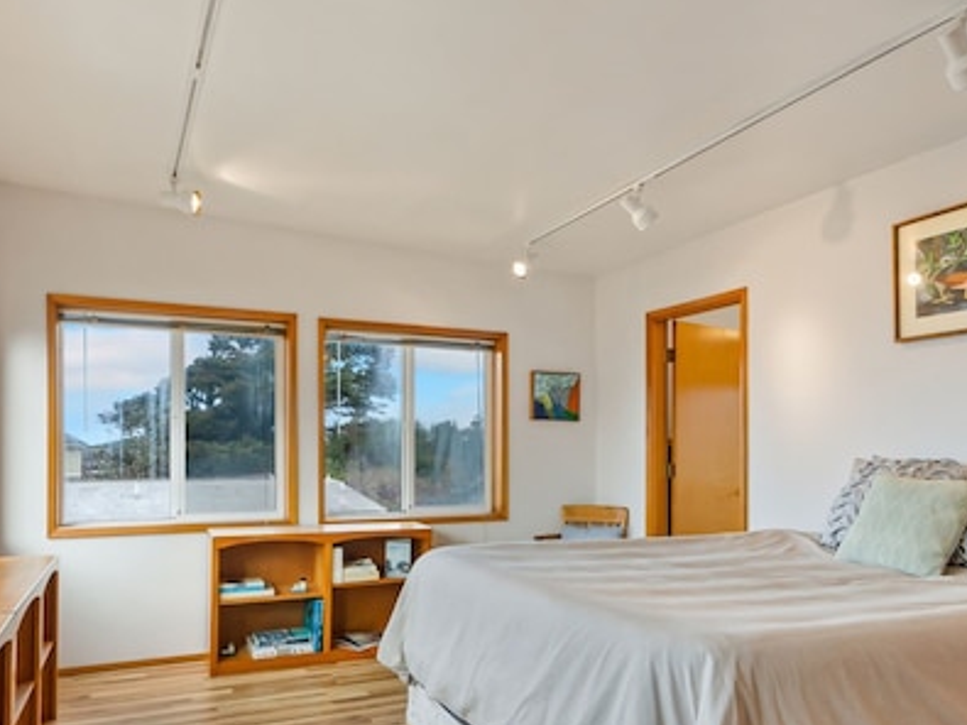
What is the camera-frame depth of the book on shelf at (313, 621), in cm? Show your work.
Opposite edges: (316, 597), (316, 652)
Real span parallel to the image plane ~ 31.9 cm
Apparent span = 652 - 597 = 55 px
Focal length ~ 720 px
Distance = focal length * real span / apparent span = 720 * 31.9 / 55 = 417.6 cm
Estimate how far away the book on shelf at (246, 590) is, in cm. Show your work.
Opposite edges: (218, 590), (274, 586)
Real span parallel to the image plane ~ 31.0 cm
Apparent span = sqrt((274 - 218)**2 + (590 - 586)**2) = 56 px
Distance = focal length * real span / apparent span = 720 * 31.0 / 56 = 398.6 cm
